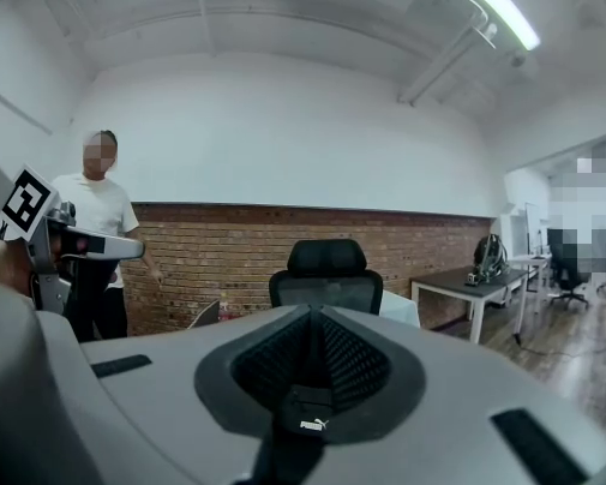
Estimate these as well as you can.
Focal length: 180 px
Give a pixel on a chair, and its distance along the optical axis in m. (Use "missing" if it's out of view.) (324, 265), 0.79 m
